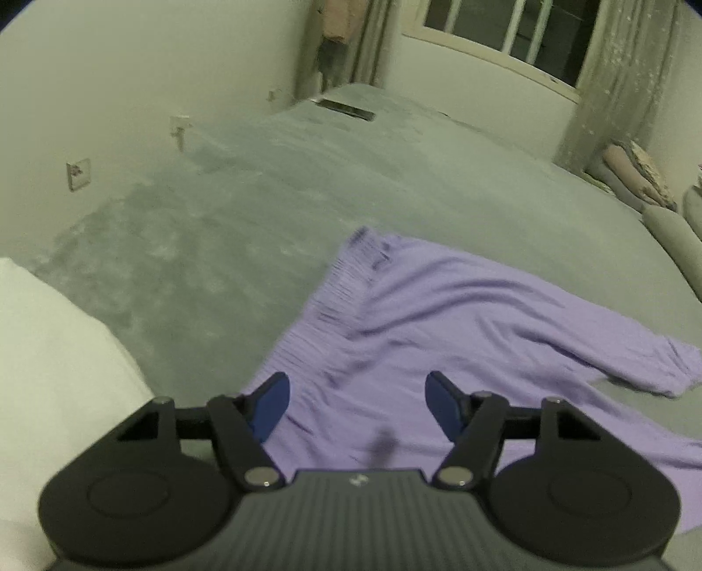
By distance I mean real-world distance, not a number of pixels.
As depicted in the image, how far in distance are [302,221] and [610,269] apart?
21.53 inches

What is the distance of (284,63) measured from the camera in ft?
5.544

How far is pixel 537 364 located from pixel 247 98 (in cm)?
189.3

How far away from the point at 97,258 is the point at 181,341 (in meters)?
0.127

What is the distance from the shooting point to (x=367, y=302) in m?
0.250

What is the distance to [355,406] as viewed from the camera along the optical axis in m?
0.190

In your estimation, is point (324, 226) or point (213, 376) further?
point (324, 226)

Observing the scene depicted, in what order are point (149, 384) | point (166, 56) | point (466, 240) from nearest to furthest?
point (149, 384)
point (466, 240)
point (166, 56)

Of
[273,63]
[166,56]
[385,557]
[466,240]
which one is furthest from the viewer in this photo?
[273,63]

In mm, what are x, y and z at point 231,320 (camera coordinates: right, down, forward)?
(-88, 13, 215)

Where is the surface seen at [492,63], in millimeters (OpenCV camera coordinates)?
(970, -1715, 1750)

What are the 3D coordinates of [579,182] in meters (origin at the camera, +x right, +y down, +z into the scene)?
(0.914, -0.494, 1.061)

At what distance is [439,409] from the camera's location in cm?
11.9

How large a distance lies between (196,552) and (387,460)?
148 millimetres

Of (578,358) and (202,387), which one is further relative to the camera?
(578,358)

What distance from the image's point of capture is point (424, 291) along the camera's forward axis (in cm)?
27.9

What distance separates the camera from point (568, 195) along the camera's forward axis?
789 millimetres

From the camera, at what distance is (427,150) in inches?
26.33

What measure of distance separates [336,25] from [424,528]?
2.234 m

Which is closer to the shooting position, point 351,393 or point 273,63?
point 351,393

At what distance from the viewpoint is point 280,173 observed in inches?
15.65

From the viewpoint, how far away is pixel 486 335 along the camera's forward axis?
0.266 meters

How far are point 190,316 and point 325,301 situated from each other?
9.9cm
